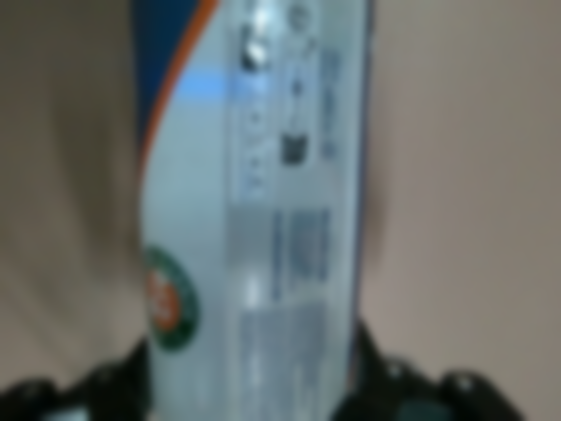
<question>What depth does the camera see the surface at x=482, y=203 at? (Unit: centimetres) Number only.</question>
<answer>16.4</answer>
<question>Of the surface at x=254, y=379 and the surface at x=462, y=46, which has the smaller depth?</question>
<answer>surface at x=254, y=379</answer>
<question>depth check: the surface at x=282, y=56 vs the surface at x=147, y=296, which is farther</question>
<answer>surface at x=147, y=296</answer>
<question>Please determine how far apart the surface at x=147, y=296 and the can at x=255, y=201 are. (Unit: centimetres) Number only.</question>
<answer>4.7</answer>
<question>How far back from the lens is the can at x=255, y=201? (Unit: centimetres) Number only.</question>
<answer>8.6</answer>
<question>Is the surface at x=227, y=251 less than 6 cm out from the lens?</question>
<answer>no</answer>
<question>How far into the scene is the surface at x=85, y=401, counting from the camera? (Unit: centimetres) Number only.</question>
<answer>10.0</answer>
